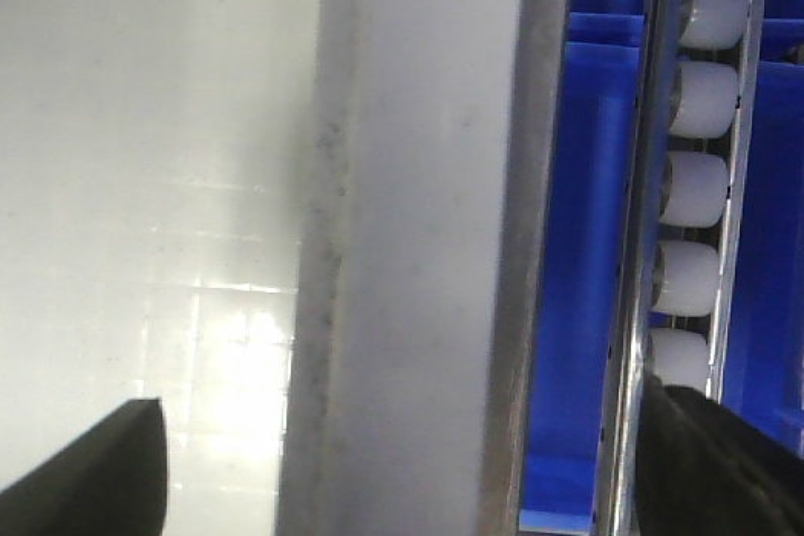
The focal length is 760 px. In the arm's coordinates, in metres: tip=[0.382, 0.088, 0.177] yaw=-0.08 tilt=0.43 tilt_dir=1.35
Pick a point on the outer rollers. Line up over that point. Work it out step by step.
Outer rollers: pixel (696, 103)
Where the gripper would land: (414, 432)
Error right in the image ~ 0.127 m
Error up in the image ~ 0.098 m
Image right, in the arm's axes = (cos(yaw), sin(yaw)) = (cos(-0.08), sin(-0.08)) = (0.997, -0.080)
Image up, in the arm's axes = (-sin(yaw), cos(yaw)) = (0.080, 0.997)
Move = error right * image right + error up * image up = 0.127 * (0.997, -0.080) + 0.098 * (0.080, 0.997) = (0.134, 0.088) m
Target = tip + move = (0.382, 0.088) + (0.134, 0.088) = (0.516, 0.176) m
Distance to move = sqrt(0.134**2 + 0.088**2) = 0.160 m
Lined up already (within 0.02 m)? 0.160 >= 0.02, so no
